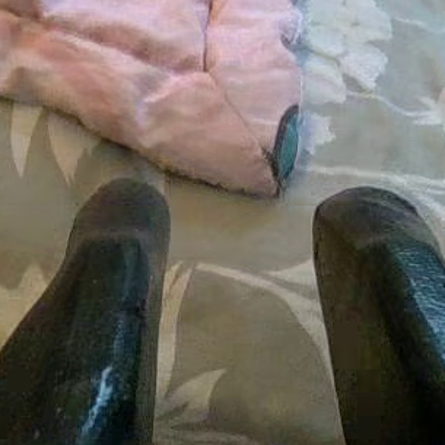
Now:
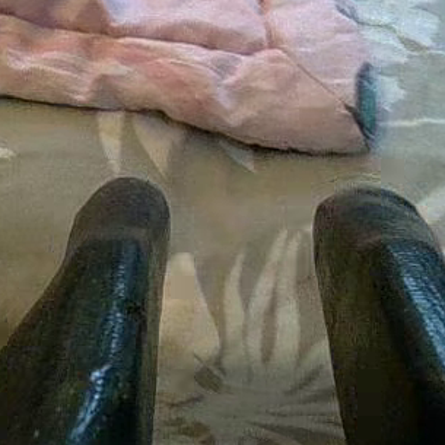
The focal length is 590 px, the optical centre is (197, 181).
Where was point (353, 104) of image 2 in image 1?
[271, 148]
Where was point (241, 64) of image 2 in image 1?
[168, 83]
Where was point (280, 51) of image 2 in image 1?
[210, 77]
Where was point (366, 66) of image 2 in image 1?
[295, 108]
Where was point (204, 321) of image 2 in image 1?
hidden
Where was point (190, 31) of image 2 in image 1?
[123, 36]
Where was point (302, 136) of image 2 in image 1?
[215, 170]
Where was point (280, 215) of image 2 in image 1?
[178, 246]
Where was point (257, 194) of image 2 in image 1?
hidden
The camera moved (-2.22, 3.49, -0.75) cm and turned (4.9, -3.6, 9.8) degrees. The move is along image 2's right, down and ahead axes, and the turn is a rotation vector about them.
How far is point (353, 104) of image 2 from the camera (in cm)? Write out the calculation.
Same point in image 1: (271, 148)
Lens distortion: small
With the camera's turn undone = (271, 148) rotated by (-4.9, 3.6, -9.8) degrees = (306, 183)
Disparity in y = 183 - 104 = 79 px
Pixels from centre = 183 - 181 = 2 px
Depth = (focal length * move down - pixels from centre * move ahead) / disparity = (590 * 3.49 - 2 * (-0.75)) / 79 = (2059.1 - (-1.5)) / 79 = 2060.6 / 79 = 26.1 cm
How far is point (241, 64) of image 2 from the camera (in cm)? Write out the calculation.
Same point in image 1: (168, 83)
Lens distortion: small
With the camera's turn undone = (168, 83) rotated by (-4.9, 3.6, -9.8) degrees = (193, 137)
Disparity in y = 137 - 64 = 73 px
Pixels from centre = 137 - 181 = -44 px
Depth = (focal length * move down - pixels from centre * move ahead) / disparity = (590 * 3.49 - (-44) * (-0.75)) / 73 = (2059.1 - 33) / 73 = 2026.1 / 73 = 27.8 cm
